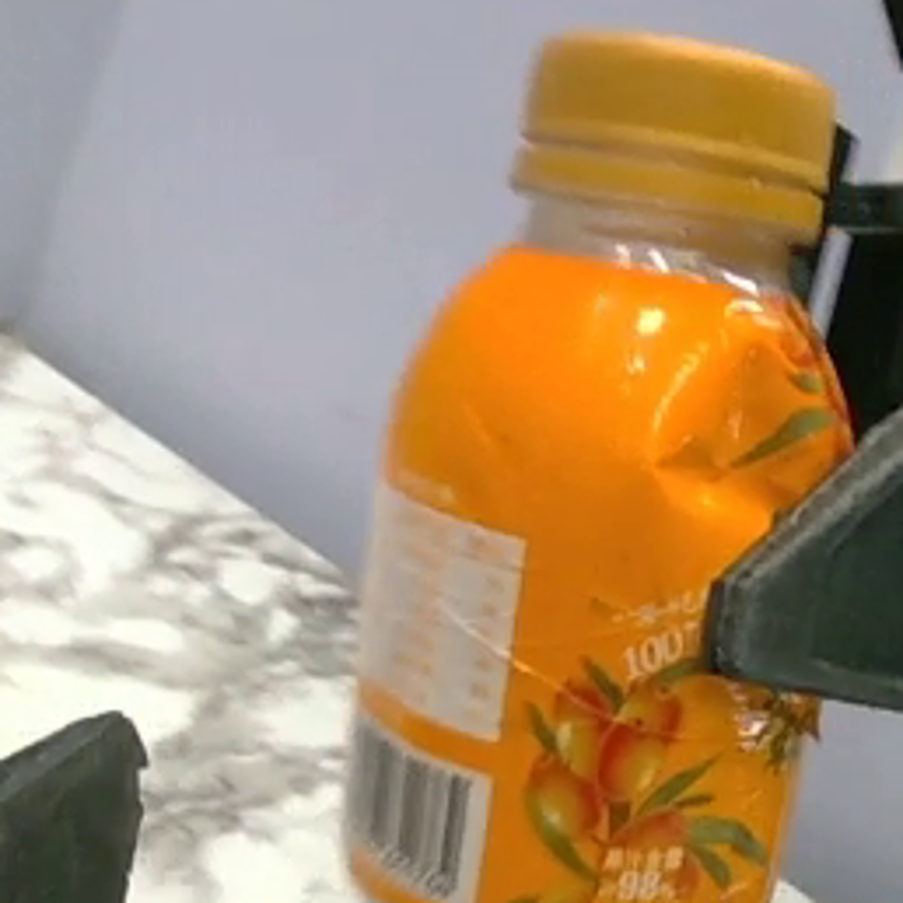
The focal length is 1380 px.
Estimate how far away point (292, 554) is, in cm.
85.4
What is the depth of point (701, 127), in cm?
16.3
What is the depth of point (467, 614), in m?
0.169
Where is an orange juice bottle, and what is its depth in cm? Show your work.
Position in the image: (617, 404)
Endpoints: (384, 478), (766, 524)
Size in pixels = √((766 - 384)² + (524 - 478)²) = 385 px
Physical size ≈ 4.9 cm
Distance = focal length · physical size / size in pixels = 1380 · 4.9 / 385 = 17.6 cm
